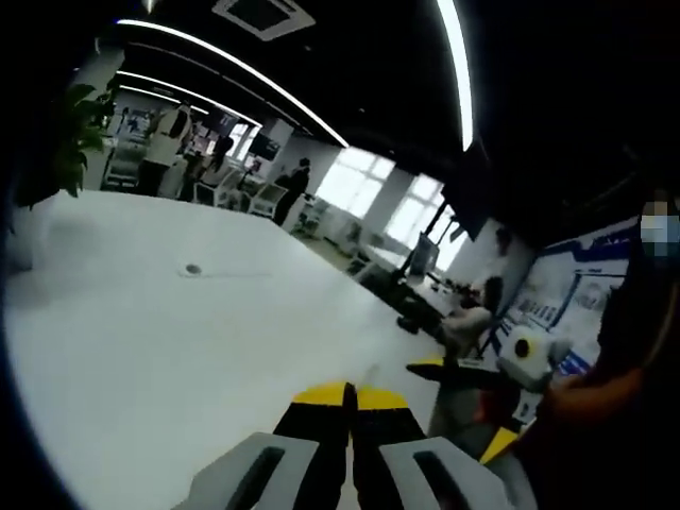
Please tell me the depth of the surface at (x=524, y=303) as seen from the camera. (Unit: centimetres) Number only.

281.6

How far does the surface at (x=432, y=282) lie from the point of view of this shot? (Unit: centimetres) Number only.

182.4

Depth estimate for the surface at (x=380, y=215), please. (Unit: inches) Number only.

193.7

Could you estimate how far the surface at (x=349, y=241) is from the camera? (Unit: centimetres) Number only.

496.7

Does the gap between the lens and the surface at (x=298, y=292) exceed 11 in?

yes

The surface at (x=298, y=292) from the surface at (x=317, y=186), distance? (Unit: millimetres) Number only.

5453

